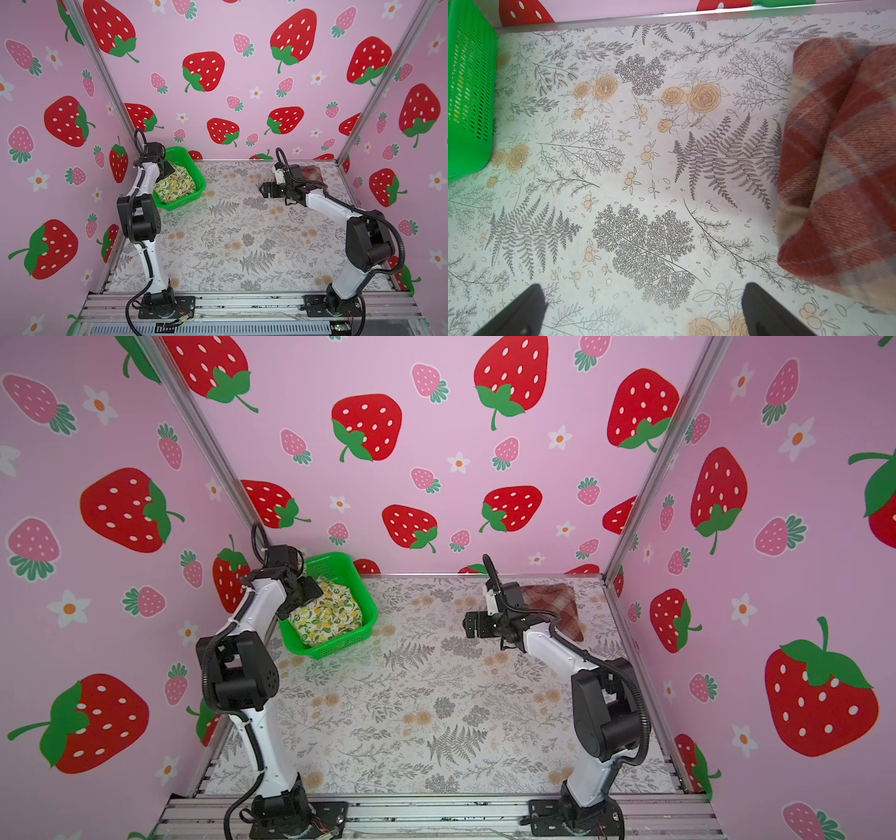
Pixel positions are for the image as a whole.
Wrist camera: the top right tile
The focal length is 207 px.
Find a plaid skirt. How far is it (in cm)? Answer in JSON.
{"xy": [869, 158], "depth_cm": 15.7}
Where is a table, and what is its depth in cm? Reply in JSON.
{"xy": [639, 178], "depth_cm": 25.5}
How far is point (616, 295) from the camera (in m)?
0.226
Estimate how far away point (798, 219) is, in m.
0.178
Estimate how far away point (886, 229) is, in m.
0.143
